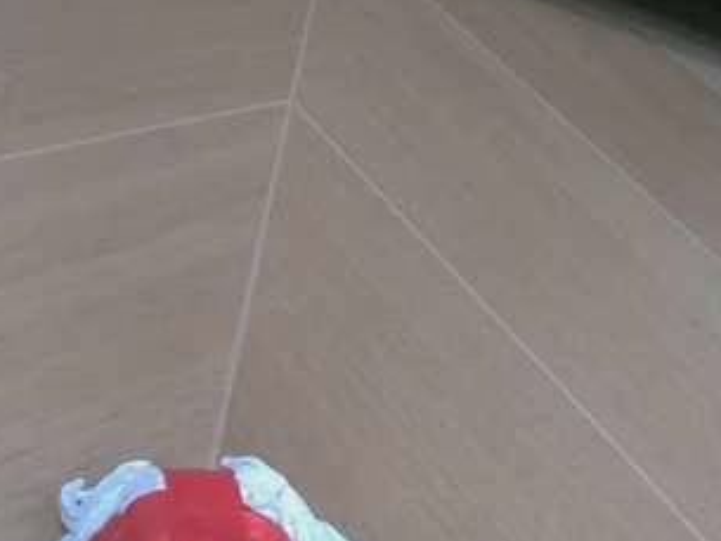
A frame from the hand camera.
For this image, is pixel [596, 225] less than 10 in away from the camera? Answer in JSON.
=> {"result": false}
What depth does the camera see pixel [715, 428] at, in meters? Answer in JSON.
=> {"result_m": 0.338}
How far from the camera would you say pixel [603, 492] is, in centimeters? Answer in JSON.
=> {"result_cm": 29.4}
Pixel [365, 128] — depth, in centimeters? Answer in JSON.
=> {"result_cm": 38.7}
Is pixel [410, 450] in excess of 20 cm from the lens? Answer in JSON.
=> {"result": true}
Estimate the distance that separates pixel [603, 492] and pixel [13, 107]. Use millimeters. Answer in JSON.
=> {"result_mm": 232}
